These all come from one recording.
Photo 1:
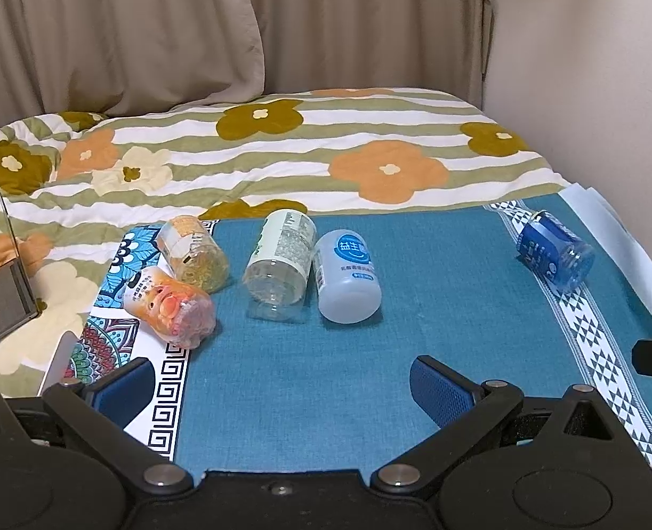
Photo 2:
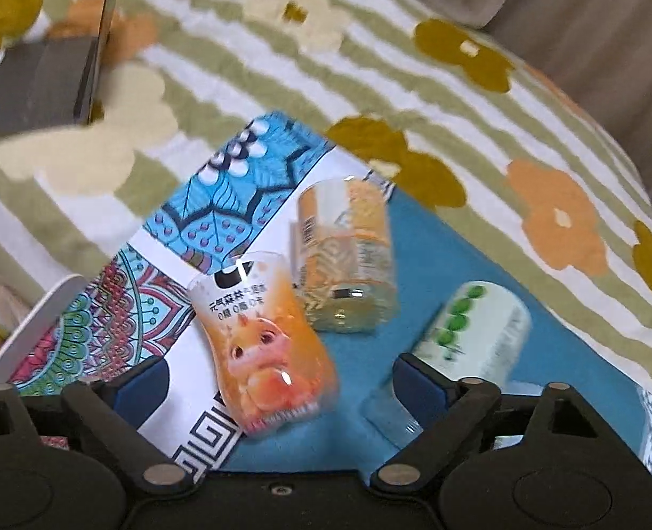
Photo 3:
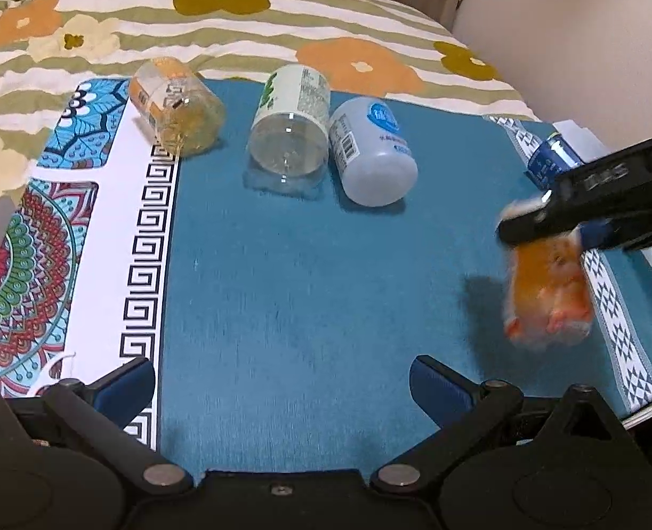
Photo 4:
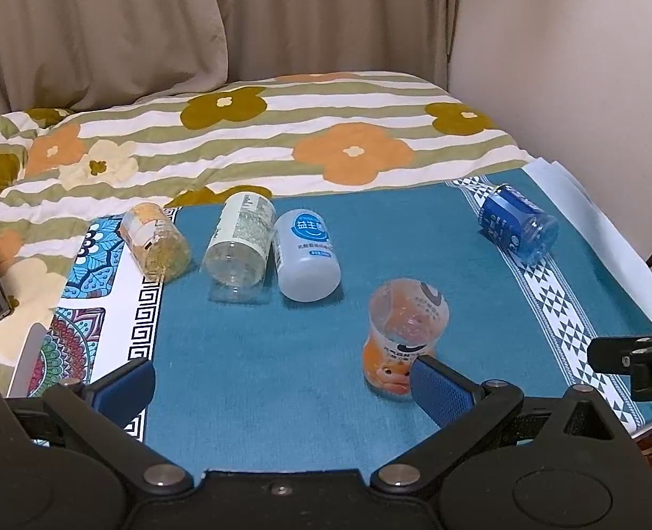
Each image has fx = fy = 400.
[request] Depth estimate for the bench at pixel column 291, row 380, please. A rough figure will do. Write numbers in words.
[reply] Thirty-three centimetres
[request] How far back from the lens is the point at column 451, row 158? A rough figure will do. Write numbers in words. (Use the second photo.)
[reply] Sixty-six centimetres
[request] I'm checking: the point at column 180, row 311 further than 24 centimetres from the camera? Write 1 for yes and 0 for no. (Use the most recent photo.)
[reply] 1
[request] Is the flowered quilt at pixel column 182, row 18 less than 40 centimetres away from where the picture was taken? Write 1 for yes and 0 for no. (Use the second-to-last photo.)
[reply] 0
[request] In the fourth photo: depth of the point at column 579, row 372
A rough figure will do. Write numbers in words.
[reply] Thirty-three centimetres
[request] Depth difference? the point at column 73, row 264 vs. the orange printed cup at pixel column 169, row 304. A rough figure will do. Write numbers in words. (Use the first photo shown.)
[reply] Forty centimetres
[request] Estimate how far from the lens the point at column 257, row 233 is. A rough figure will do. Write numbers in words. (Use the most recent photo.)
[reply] Thirty-nine centimetres
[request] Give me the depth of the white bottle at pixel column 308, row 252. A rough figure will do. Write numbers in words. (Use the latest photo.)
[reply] Thirty-six centimetres
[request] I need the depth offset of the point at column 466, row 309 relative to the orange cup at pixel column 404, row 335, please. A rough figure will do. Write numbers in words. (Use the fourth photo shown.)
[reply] Twelve centimetres
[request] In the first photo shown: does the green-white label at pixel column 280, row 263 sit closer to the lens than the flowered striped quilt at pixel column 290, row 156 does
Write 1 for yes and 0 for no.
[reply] 1
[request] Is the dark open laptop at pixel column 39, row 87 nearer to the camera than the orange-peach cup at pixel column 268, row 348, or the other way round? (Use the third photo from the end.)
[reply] The orange-peach cup
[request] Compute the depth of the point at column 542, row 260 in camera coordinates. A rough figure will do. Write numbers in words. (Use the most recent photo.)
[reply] Forty-four centimetres
